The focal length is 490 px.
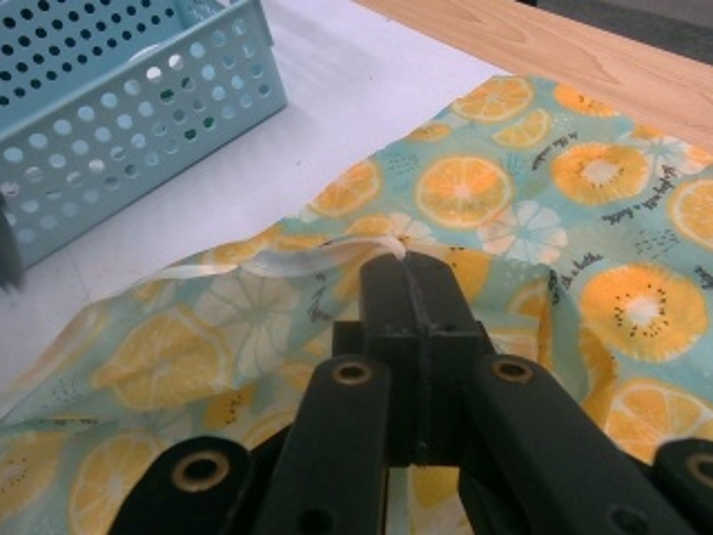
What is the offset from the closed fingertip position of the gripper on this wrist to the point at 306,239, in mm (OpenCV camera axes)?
(-37, -22, 156)

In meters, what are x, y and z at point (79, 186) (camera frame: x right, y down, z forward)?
(-0.171, -0.050, 0.297)

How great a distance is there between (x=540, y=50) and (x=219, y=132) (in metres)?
0.243

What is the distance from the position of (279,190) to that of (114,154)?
0.104 m

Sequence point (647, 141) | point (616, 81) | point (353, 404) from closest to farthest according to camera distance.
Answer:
point (353, 404) < point (647, 141) < point (616, 81)

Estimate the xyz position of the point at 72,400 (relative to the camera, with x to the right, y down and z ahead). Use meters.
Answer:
(-0.134, 0.063, 0.228)

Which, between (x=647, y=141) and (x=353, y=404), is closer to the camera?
(x=353, y=404)

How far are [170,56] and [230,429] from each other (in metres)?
0.211

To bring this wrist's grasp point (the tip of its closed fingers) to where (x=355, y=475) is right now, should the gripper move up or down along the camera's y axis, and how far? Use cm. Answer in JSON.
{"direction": "down", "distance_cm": 1.6}

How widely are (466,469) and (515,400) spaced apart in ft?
0.061

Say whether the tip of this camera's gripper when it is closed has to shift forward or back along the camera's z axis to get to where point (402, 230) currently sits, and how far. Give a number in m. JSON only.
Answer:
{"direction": "forward", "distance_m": 0.145}

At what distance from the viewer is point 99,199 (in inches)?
12.22

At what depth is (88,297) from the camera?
0.944 feet

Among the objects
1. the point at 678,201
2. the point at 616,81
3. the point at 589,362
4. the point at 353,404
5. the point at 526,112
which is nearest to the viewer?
the point at 353,404

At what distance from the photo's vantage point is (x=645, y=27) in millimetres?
1299

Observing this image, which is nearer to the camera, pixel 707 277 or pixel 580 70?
pixel 707 277

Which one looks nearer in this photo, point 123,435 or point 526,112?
point 123,435

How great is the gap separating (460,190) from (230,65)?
0.546ft

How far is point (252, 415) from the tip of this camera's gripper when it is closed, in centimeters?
13.5

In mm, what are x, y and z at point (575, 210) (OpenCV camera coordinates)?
(109, -28, 240)

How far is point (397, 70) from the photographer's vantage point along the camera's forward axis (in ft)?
1.152

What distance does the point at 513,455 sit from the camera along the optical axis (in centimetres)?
5.8

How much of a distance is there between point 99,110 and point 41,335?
134 millimetres

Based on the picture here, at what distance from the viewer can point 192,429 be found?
22.2 cm

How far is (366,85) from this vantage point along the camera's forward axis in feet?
1.140

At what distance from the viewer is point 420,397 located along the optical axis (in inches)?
3.19

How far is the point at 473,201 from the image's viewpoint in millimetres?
262
